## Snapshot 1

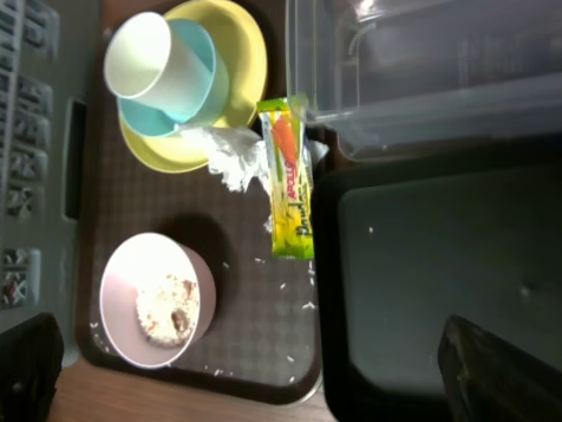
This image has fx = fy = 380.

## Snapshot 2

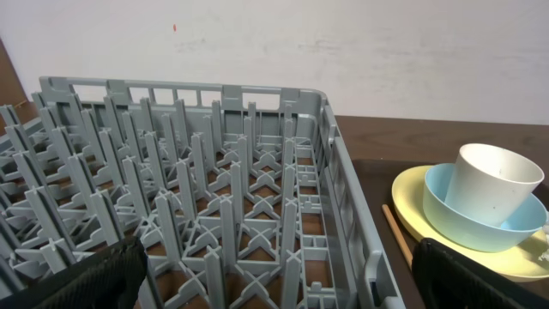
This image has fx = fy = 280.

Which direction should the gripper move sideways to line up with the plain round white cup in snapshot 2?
right

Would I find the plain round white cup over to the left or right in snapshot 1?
left

